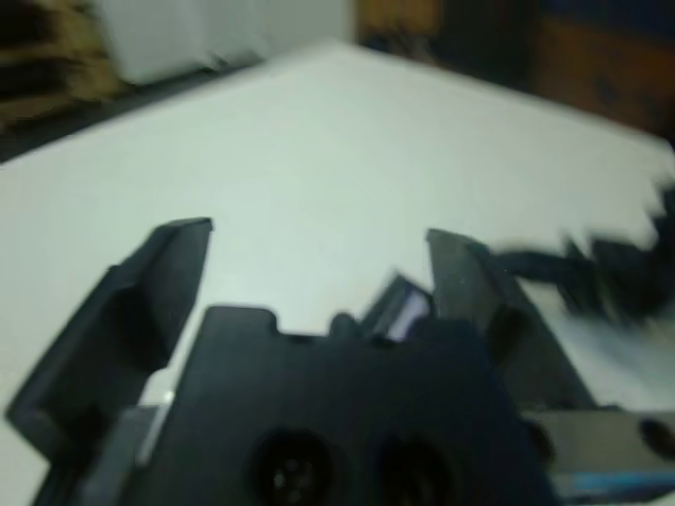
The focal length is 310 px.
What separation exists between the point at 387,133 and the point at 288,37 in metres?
2.496

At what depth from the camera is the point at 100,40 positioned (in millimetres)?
2065

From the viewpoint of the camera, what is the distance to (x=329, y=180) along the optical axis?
43.8cm

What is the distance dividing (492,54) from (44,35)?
2.511m

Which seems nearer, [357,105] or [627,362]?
[627,362]

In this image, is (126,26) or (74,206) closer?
(74,206)

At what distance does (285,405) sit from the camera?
0.044 m

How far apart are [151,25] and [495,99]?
8.354ft

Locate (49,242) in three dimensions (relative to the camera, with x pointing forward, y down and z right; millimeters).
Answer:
(335, -12, -293)

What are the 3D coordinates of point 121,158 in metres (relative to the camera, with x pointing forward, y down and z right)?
(0.457, -0.141, -0.290)

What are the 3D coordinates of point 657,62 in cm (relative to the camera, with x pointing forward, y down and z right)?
(79.6, -52.7, 93.1)

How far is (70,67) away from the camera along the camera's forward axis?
202.7 cm

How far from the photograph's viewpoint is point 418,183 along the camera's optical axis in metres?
0.443

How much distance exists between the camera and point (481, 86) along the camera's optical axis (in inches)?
29.06

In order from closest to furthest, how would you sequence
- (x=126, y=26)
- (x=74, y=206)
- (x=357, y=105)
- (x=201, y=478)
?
(x=201, y=478) → (x=74, y=206) → (x=357, y=105) → (x=126, y=26)

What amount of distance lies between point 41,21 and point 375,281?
2.704 metres

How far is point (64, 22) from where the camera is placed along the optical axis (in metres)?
1.881

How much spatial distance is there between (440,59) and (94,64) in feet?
7.528

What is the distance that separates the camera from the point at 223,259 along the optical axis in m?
0.328

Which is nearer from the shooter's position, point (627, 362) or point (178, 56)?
point (627, 362)

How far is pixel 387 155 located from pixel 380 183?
0.082 metres

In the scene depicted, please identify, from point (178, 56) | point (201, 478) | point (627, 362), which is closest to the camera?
point (201, 478)

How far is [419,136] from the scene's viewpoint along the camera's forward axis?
0.542m
